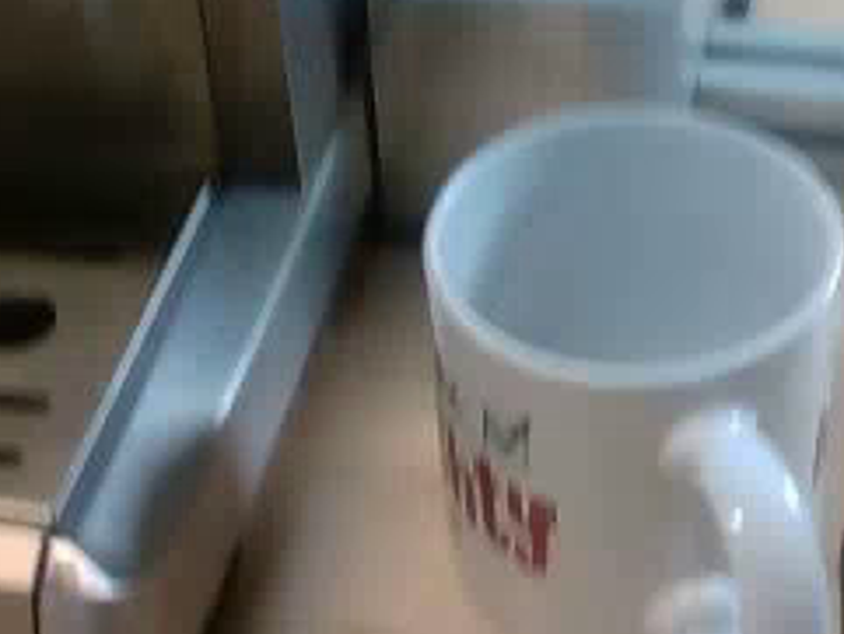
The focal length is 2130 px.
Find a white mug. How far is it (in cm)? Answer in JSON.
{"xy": [628, 264], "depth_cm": 46.4}
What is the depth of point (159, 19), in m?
0.48
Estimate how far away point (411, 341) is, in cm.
53.2
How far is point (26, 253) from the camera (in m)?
0.49
